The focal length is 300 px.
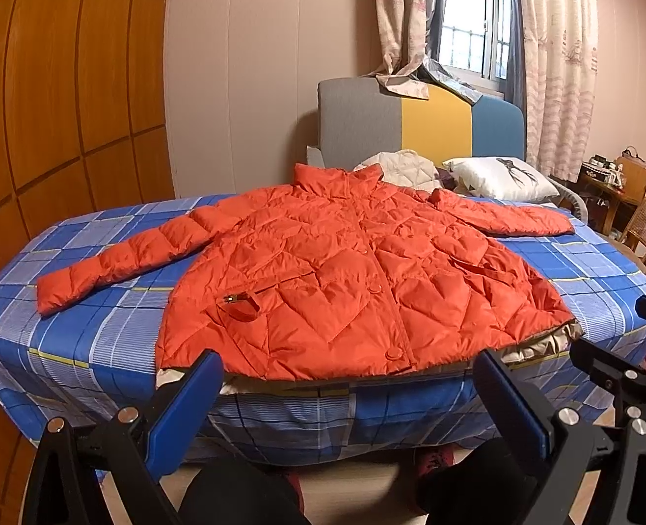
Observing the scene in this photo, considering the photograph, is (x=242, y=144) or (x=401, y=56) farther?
(x=242, y=144)

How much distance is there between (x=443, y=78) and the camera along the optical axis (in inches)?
49.61

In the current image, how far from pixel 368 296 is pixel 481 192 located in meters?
0.928

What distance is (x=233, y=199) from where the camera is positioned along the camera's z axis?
630 mm

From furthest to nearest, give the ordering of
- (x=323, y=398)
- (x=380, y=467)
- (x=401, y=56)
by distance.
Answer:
(x=401, y=56), (x=380, y=467), (x=323, y=398)

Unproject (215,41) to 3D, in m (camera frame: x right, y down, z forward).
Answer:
(-0.634, -1.242, 1.290)

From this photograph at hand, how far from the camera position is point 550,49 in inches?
40.66

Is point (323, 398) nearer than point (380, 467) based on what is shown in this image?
Yes

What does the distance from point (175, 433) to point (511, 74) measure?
6.705 ft

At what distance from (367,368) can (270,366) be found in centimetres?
8.9

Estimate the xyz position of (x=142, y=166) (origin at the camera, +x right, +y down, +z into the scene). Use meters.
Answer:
(-0.967, -0.510, 1.340)

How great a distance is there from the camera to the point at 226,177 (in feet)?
5.702

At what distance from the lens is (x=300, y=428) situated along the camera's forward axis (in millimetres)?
316

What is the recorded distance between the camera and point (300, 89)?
4.822 ft

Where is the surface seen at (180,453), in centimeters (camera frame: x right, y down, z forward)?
(-4.5, 5.8, 7.2)

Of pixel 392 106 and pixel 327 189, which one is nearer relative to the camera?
pixel 327 189

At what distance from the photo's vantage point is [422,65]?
1.223 metres

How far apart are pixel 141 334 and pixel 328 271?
0.262 m

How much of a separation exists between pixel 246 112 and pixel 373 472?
5.733 ft

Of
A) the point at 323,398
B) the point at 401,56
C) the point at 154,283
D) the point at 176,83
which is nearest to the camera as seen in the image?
the point at 323,398

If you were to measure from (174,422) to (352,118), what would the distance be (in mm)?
1396

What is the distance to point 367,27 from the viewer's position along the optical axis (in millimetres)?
1253

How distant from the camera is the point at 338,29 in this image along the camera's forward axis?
4.172 feet
